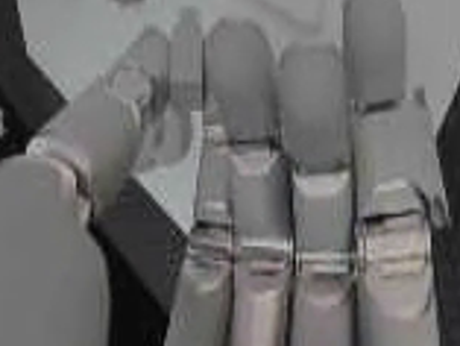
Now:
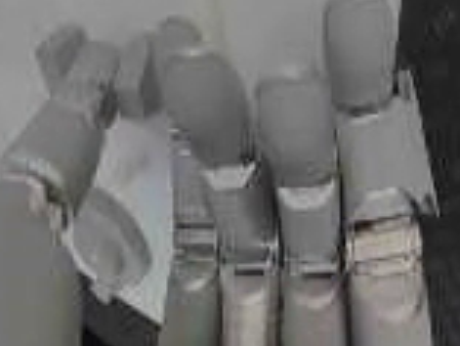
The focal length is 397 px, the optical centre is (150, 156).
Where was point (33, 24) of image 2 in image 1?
out of view
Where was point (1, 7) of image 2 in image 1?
out of view
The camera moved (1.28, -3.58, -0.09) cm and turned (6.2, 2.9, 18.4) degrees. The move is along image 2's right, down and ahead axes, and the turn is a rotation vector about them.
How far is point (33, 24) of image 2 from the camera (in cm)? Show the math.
In image 1: out of view, so can't triangulate
Depth by eye ≈ 16.7 cm
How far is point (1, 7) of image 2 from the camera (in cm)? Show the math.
In image 1: out of view, so can't triangulate
Depth by eye ≈ 18.0 cm
